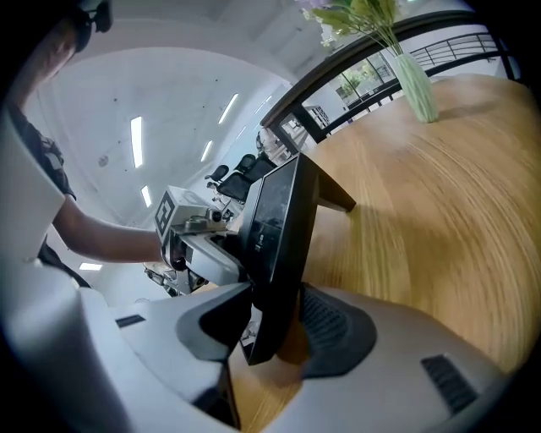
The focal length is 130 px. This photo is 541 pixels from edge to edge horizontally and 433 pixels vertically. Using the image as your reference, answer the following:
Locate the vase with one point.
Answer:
(416, 84)

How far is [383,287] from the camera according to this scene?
0.074 metres

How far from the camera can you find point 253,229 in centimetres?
12.7

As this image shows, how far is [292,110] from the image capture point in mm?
476

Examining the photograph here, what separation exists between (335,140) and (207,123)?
5108 millimetres

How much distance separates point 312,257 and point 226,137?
18.311ft

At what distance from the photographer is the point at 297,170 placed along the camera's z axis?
0.338ft

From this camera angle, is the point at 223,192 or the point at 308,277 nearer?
the point at 308,277

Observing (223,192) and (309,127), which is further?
(223,192)

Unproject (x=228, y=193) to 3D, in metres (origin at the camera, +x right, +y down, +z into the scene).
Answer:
(-0.448, -0.256, 1.262)

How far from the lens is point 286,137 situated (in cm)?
59.5

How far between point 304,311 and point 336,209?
116 mm

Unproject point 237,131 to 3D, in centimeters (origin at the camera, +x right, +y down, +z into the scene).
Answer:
(-129.2, -327.3, 419.5)

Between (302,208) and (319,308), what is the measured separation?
0.236ft

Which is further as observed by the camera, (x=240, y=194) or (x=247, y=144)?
(x=247, y=144)

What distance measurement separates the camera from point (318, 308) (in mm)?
70

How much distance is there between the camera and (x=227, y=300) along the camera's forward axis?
6.5cm

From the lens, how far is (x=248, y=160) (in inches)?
54.20
